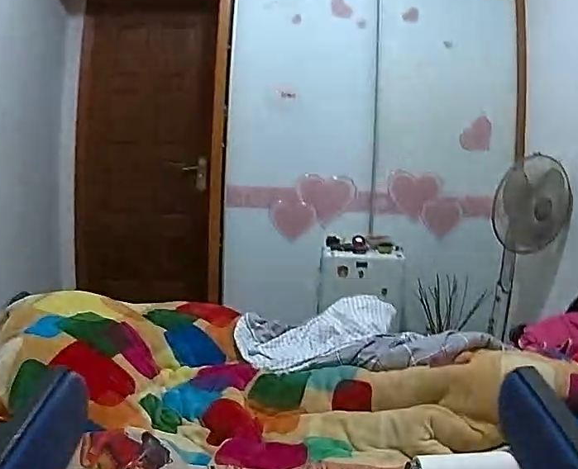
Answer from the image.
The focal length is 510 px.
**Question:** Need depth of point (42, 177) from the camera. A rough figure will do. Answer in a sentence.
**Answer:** It's roughly 9 feet from the lens.

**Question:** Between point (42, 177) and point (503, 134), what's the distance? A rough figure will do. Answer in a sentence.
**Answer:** I get 8 feet.

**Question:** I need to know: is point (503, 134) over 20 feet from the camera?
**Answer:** No

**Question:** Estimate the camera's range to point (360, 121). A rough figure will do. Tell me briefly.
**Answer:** About 8 feet from the camera.

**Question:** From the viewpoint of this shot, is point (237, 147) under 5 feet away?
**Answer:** No

